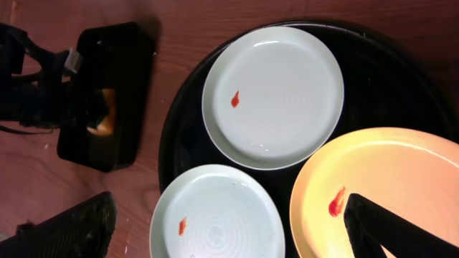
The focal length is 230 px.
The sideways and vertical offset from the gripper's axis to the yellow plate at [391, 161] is 16.6 cm right and 5.7 cm down.
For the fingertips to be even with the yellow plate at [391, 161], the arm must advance 12.8 cm.
